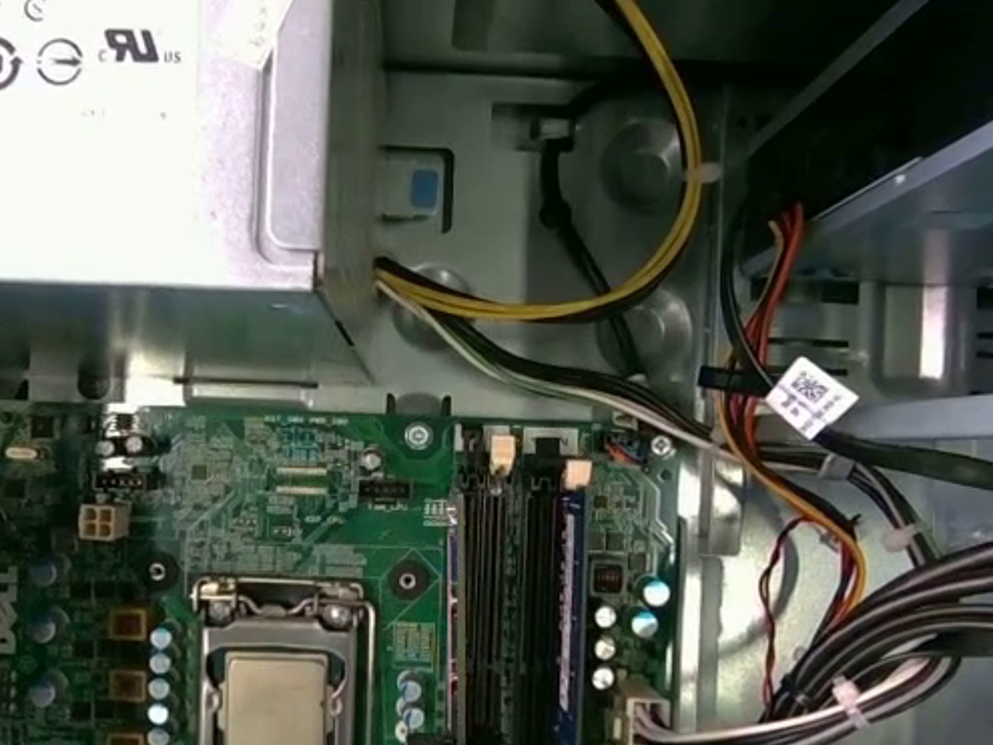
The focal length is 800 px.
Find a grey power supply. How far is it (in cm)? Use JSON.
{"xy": [33, 147], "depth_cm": 9.6}
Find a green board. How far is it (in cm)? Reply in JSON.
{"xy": [277, 490], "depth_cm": 23.8}
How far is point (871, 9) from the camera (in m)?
0.19
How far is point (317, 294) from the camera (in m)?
0.10
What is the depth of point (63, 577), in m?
0.24
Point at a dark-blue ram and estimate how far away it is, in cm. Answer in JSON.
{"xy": [570, 637], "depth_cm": 22.4}
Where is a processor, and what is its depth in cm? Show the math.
Pixel: (277, 701)
Endpoints: (221, 707), (328, 711)
Size in the image = sqrt((328 - 221)**2 + (711 - 707)**2) = 107 px
Physical size ~ 3.1 cm
Distance = focal length * physical size / size in the image = 800 * 3.1 / 107 = 23.2 cm
